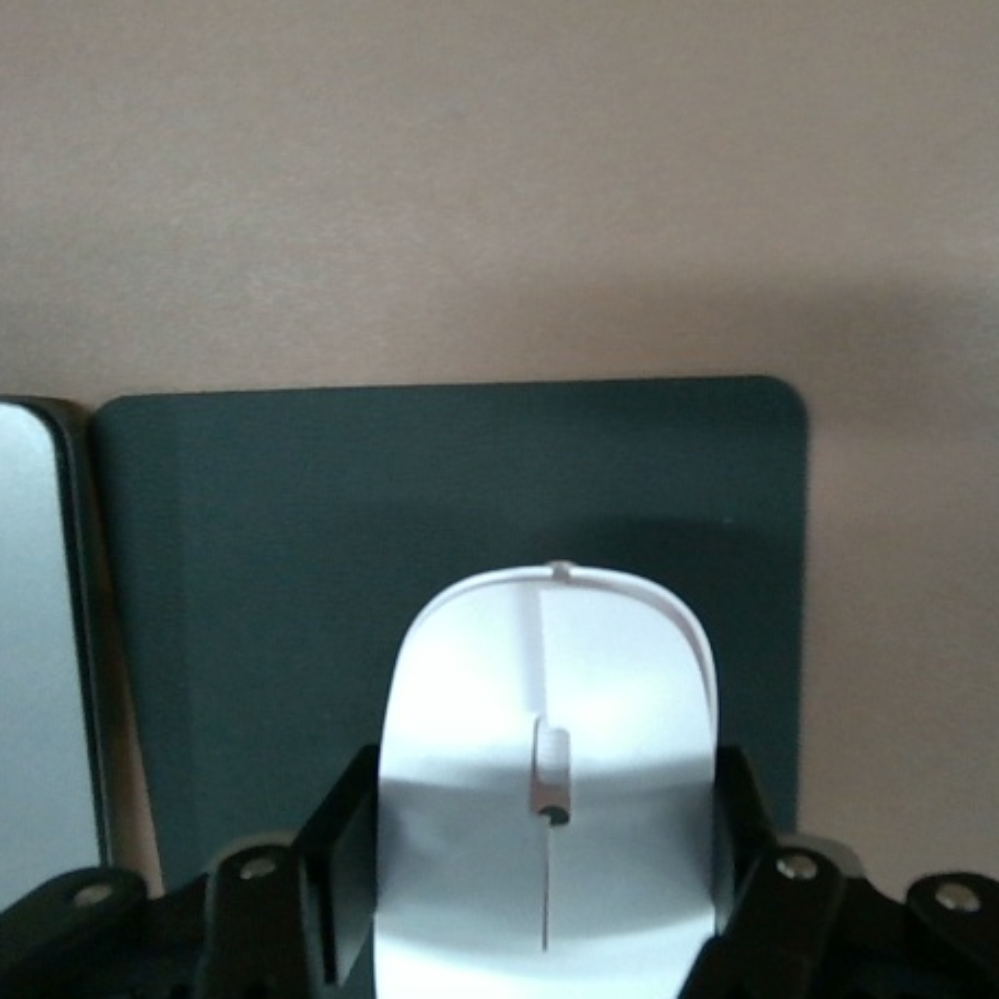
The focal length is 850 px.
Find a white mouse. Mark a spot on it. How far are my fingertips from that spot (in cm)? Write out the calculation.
Where the fingertips would meet: at (550, 817), depth ≈ 16.4 cm
White mouse: at (549, 726), depth ≈ 14.1 cm
Forward = object depth - fingertip depth = 14.1 - 16.4 = -2.3 cm
Right of the fingertips ≈ 0.1 cm
Down from the fingertips ≈ -2.4 cm
Total distance = sqrt(forward^2 + right^2 + down^2) = sqrt((-2.3)^2 + 0.1^2 + (-2.4)^2) = 3.3 cm
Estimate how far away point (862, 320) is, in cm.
18.3
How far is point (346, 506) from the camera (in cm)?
19.0
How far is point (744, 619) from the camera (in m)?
0.196
